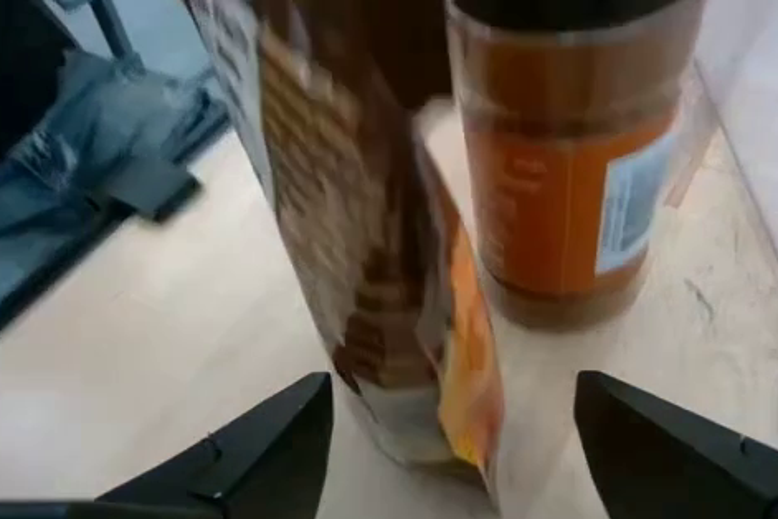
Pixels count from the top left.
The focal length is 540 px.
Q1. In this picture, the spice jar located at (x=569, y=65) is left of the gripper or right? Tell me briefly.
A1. The spice jar located at (x=569, y=65)? right.

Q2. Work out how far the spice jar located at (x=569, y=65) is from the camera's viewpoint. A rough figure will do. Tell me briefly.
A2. Roughly 87 millimetres from the viewpoint.

